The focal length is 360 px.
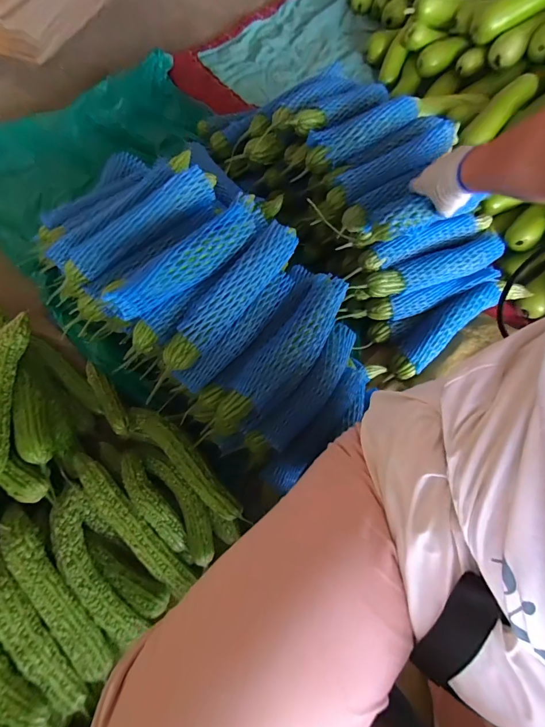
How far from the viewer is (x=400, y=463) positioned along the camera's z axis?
344 millimetres

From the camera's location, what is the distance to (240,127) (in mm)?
759

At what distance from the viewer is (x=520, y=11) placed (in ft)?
2.682

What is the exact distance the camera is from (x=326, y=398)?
57.2 centimetres

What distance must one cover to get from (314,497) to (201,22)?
4.828 feet

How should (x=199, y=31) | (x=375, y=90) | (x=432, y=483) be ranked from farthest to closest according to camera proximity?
(x=199, y=31) → (x=375, y=90) → (x=432, y=483)

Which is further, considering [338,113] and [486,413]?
[338,113]

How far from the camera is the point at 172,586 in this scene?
1.814 feet

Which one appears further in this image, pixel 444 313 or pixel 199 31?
pixel 199 31

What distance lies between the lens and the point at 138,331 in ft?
1.600

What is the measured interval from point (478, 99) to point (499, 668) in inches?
42.73

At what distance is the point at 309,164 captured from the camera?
0.662 m

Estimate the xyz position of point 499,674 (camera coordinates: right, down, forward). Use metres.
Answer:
(0.164, 0.225, 0.259)

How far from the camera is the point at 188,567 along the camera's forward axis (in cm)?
57.5

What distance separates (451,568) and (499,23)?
116.8 centimetres

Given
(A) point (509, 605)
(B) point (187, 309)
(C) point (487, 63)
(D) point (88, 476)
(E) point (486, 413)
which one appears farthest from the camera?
(C) point (487, 63)

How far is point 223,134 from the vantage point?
2.570 feet

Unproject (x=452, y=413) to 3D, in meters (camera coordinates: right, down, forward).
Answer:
(0.147, 0.041, 0.294)

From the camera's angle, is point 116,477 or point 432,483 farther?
point 116,477

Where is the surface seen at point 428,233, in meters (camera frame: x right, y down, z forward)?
(0.298, -0.249, 0.688)

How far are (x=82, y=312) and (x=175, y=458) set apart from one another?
0.273m

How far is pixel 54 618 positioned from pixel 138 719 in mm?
335

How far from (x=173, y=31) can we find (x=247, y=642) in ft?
5.119
